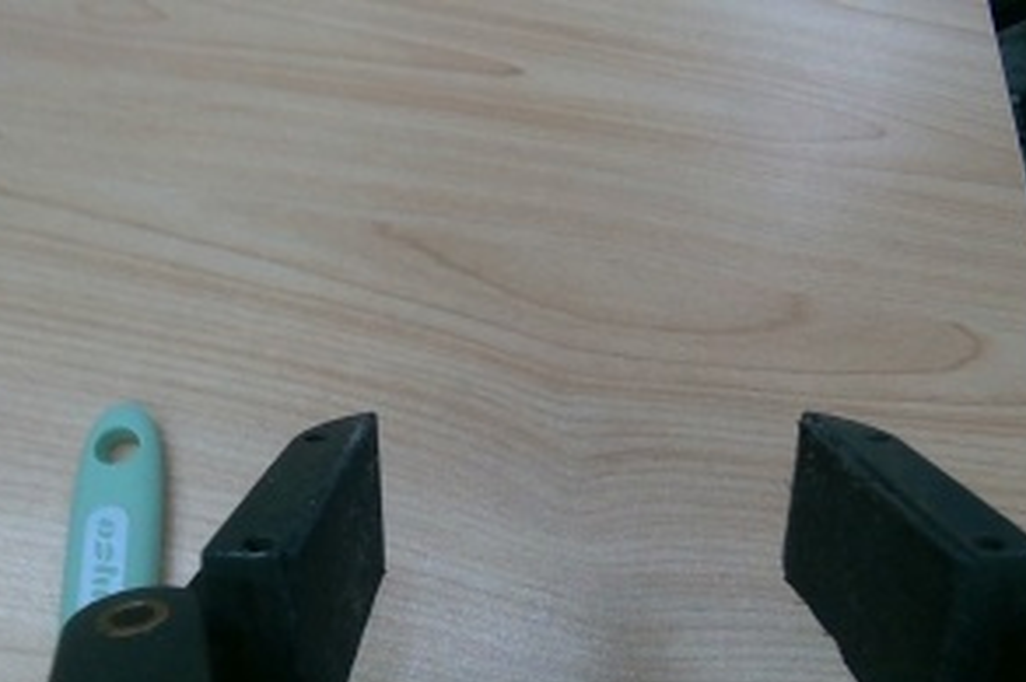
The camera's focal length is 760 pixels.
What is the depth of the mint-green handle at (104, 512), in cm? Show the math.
True size ≈ 1.6 cm
Edge pixels: (70, 509), (164, 518)
Apparent size = √((164 − 70)² + (518 − 509)²) = 94 px
Depth = focal length × true size ÷ apparent size = 760 × 1.6 ÷ 94 = 12.9 cm
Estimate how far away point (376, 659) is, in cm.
13.4
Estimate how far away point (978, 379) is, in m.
0.17
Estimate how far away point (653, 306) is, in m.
0.17
